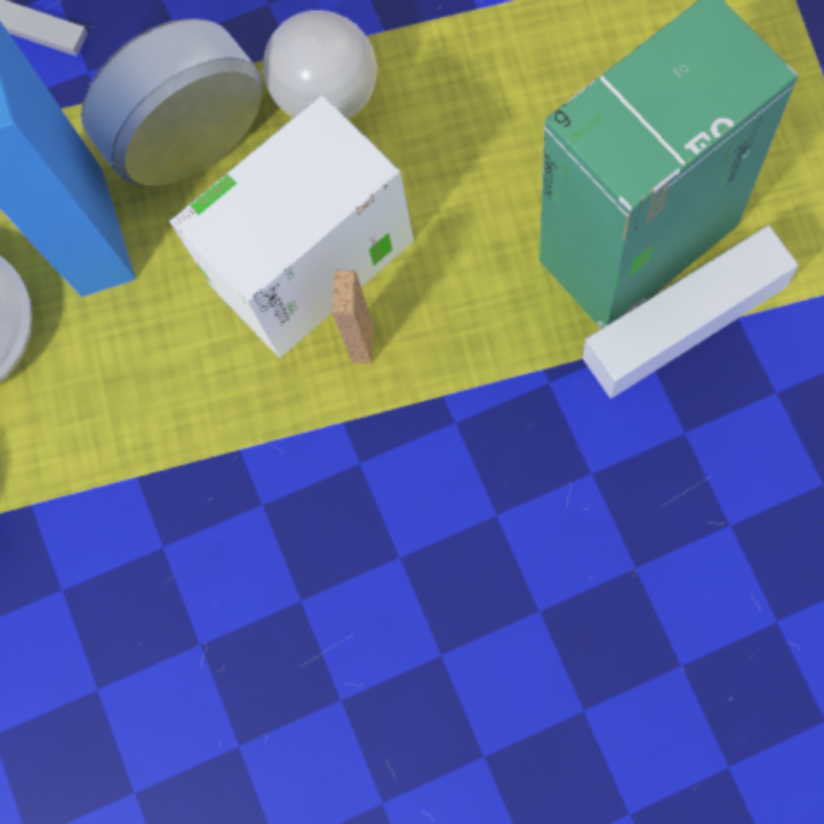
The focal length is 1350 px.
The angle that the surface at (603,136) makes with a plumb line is 90 degrees.
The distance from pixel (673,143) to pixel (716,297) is 5 inches.
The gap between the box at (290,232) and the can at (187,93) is 2 inches.
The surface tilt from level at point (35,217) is 90 degrees.
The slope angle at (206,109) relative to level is 90 degrees.
